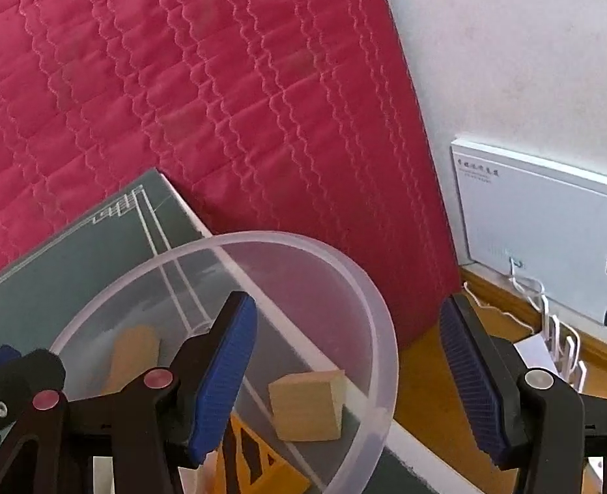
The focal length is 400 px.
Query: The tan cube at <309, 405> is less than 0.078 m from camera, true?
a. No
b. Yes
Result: a
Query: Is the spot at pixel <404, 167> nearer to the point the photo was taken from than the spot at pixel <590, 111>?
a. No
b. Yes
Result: a
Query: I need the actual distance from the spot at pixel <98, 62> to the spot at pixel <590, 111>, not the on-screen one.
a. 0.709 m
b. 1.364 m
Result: a
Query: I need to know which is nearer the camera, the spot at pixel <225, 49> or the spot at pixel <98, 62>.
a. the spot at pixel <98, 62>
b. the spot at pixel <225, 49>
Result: a
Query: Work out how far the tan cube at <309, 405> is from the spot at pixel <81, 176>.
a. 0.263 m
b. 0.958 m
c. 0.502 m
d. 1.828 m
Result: c
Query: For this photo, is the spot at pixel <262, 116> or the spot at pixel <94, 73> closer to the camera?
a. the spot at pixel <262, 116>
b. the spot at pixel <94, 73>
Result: b
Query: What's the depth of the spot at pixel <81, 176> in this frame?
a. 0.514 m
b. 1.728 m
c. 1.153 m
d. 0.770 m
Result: a
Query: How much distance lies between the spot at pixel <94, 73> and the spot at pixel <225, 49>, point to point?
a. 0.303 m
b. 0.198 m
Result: b
